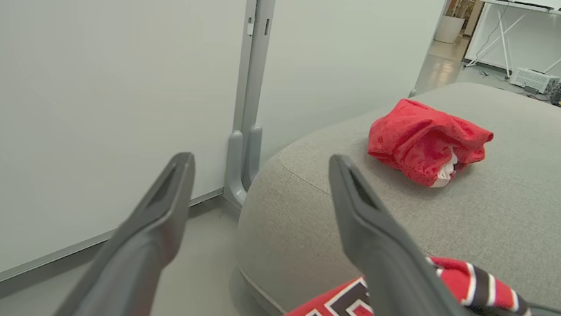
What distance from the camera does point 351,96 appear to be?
114.0 cm

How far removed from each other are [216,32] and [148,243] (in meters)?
0.633

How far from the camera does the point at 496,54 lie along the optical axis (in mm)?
3683

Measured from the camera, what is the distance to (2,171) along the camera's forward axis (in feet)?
1.512

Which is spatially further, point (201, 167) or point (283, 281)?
point (201, 167)

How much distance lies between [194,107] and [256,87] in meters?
0.179

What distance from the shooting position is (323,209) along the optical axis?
0.468 m

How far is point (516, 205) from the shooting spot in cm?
46.6

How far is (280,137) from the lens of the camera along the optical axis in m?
0.957

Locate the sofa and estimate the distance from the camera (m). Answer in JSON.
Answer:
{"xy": [533, 199], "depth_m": 0.485}

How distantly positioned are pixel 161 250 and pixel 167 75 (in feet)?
1.908

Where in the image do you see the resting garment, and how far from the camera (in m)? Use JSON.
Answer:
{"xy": [422, 140], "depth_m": 0.434}

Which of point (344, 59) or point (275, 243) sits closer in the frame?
point (275, 243)

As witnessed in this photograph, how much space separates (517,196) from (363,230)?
506mm

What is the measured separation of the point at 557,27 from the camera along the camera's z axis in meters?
3.195

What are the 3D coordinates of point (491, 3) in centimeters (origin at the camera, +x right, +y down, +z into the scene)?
(216.6, -159.2, 351.7)

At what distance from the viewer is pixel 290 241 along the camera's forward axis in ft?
1.618

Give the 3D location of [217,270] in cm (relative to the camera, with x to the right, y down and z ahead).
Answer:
(-13.6, 24.4, 72.5)

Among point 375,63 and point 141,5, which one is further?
point 375,63
